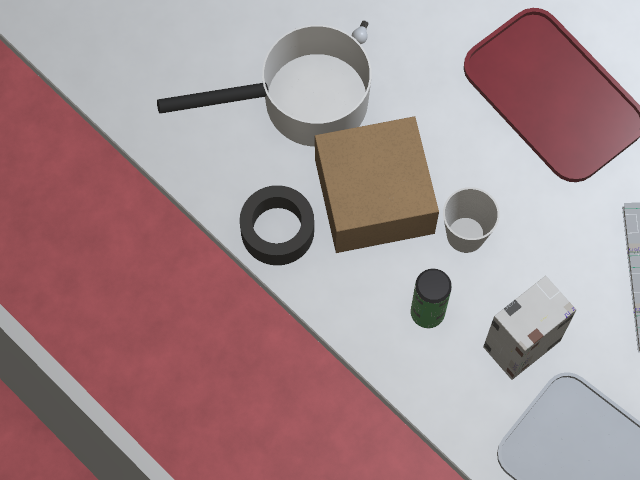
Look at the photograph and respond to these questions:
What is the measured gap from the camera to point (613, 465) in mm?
2300

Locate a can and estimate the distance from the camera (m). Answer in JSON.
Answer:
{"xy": [430, 298], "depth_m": 2.251}

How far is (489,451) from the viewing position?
2311 millimetres

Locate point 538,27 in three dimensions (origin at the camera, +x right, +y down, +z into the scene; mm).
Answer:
(357, -347, 2548)

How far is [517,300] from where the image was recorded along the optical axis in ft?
7.29

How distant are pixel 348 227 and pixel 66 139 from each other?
102.9cm

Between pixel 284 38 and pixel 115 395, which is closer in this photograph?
pixel 284 38

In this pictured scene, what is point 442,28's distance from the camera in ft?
8.37

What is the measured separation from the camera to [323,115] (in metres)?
2.49

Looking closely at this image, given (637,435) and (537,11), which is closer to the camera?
(637,435)

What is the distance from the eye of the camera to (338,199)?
7.687ft

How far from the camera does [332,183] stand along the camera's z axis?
2352 mm

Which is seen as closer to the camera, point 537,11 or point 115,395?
point 537,11

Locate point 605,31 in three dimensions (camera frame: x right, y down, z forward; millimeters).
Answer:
(467, -341, 2548)

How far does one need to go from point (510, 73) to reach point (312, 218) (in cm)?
41.9

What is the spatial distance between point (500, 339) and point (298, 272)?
0.34 m

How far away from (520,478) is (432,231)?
1.322 feet

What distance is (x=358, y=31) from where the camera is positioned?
2.52 meters
